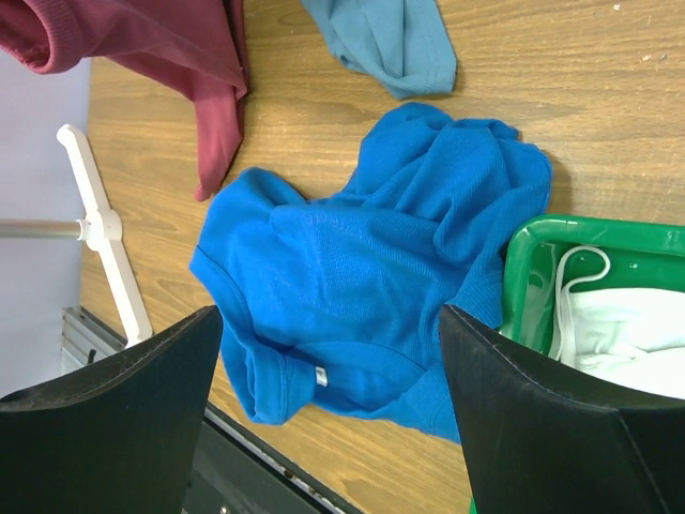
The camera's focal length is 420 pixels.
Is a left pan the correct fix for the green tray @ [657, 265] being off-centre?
no
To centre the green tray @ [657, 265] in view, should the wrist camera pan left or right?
right
